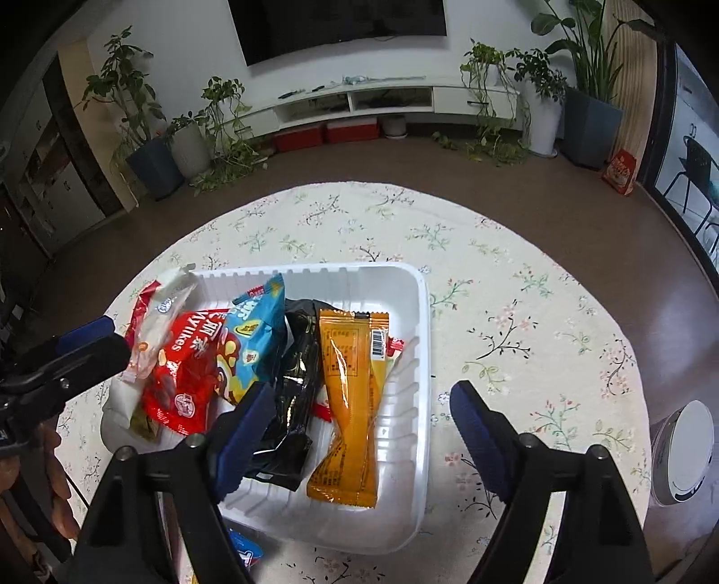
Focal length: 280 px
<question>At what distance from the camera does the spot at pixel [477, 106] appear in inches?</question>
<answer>44.7</answer>
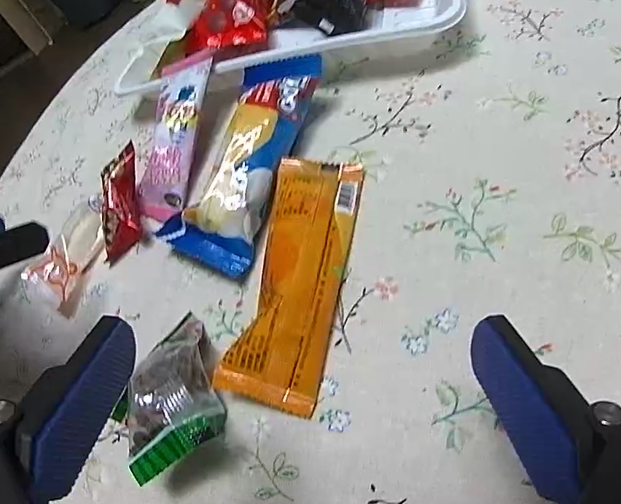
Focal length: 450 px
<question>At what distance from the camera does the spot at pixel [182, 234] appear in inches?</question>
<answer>8.7</answer>
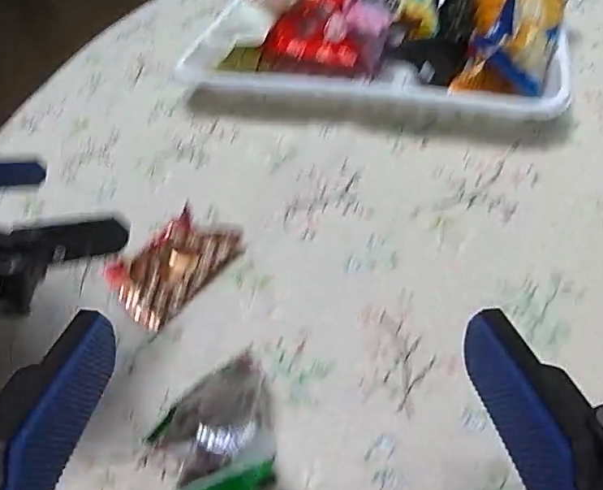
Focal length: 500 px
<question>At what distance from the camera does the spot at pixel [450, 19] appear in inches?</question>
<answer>11.2</answer>
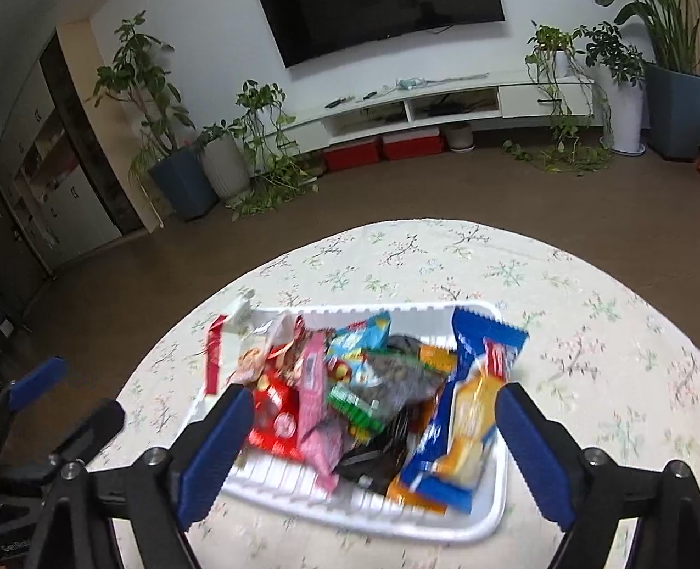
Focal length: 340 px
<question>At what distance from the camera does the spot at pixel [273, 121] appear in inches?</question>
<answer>70.2</answer>
